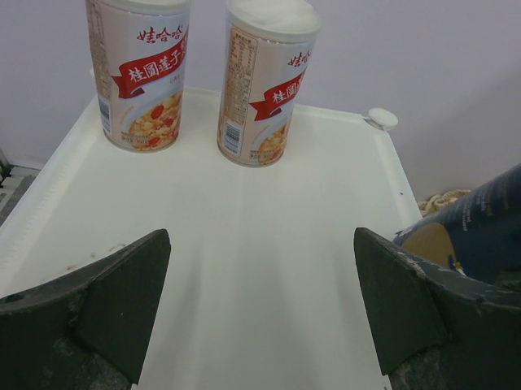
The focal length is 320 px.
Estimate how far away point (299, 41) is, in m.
0.205
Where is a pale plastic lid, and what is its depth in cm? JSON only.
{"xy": [281, 20], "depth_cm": 20.4}
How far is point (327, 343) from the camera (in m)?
0.189
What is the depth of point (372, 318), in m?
0.123
